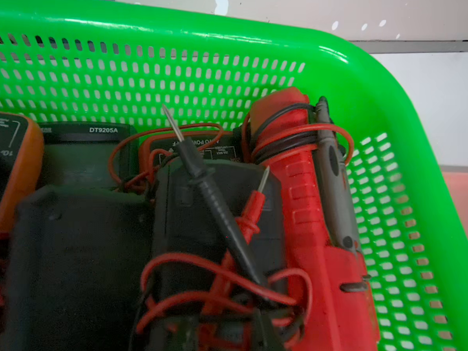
1. If the gripper shifted slightly left, as seen from its camera, would its distance to the black multimeter at column 80, row 143 become larger or smaller?
(A) larger
(B) smaller
B
2. Which image half, left or right, should the arm drop a lid in so it is on the other side from the black multimeter at column 80, row 143?
(A) left
(B) right
B
3. Between saying the basket at column 46, row 56 is on the photo's right and saying it is on the photo's left, which is accurate, the first or the second?
(A) the first
(B) the second
B
4. Is more or less of the basket at column 46, row 56 found on the photo's right half than on its left half?
(A) more
(B) less
B
